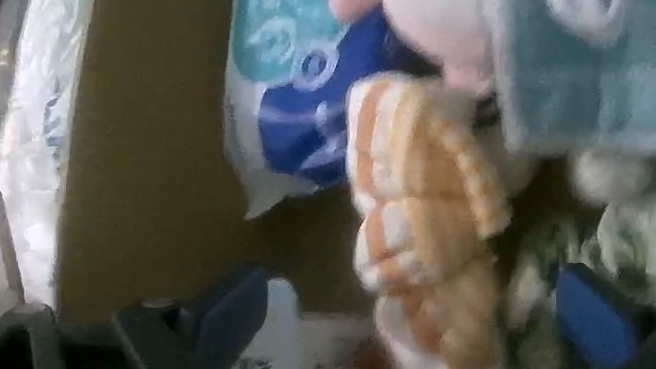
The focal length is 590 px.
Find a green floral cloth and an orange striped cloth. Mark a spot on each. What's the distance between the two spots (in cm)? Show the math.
Green floral cloth: at (617, 246), depth ≈ 15.7 cm
Orange striped cloth: at (424, 207), depth ≈ 16.0 cm
Difference across the image ≈ 5.6 cm
Depth difference = 16.0 - 15.7 = 0.3 cm
Distance = √(difference across the image² + depth difference²) = √(5.6² + 0.3²) = 5.6 cm
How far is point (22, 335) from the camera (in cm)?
7.1
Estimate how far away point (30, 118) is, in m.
0.25
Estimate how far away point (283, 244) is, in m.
0.27
